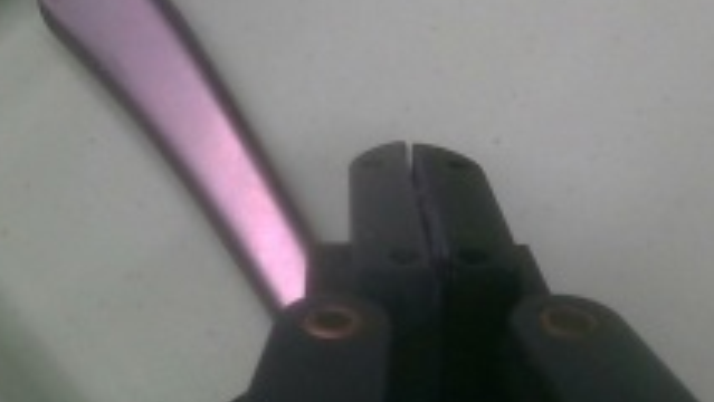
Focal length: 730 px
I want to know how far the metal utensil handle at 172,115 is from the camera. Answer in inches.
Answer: 4.6
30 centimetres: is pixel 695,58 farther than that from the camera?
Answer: no
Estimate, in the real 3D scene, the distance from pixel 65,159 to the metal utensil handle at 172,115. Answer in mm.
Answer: 19
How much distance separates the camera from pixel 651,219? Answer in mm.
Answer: 116
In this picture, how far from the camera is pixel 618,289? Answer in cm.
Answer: 11.3
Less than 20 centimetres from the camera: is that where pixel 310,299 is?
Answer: yes
